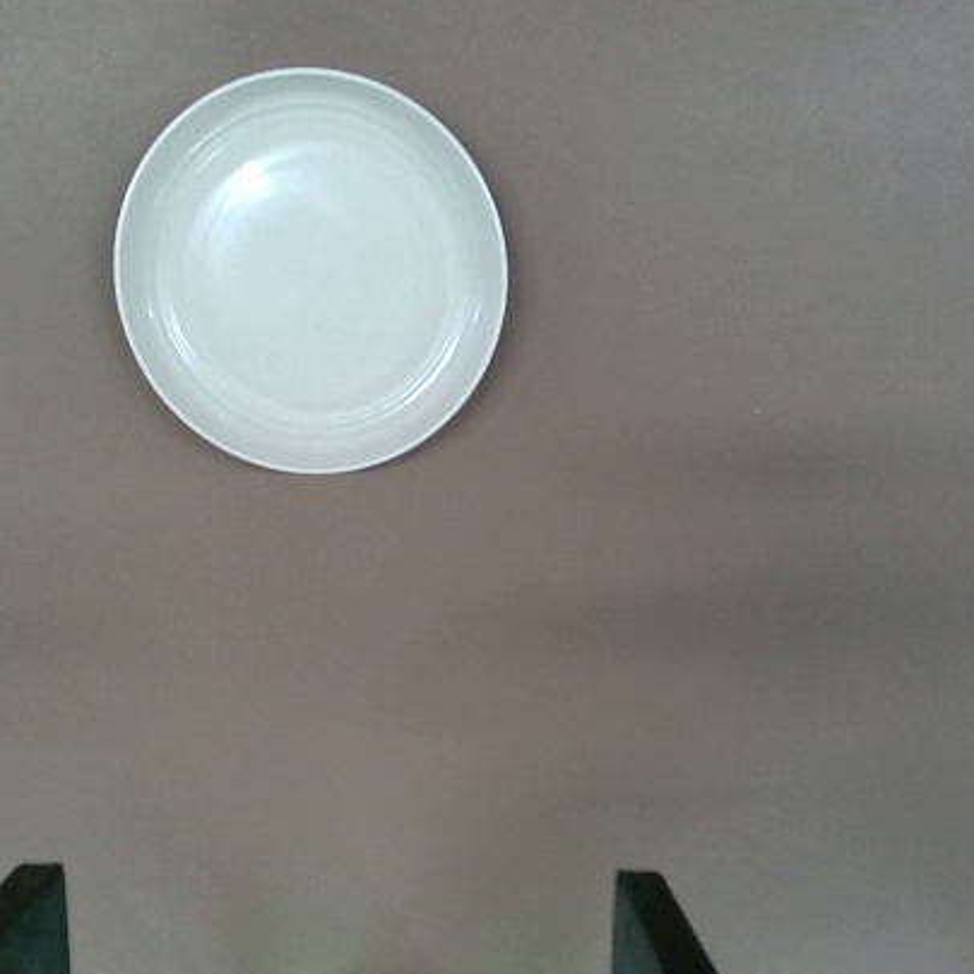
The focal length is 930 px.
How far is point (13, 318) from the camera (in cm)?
49.8
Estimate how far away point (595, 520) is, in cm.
54.1
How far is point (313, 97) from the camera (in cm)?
45.1
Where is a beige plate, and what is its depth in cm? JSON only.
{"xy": [311, 268], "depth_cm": 48.6}
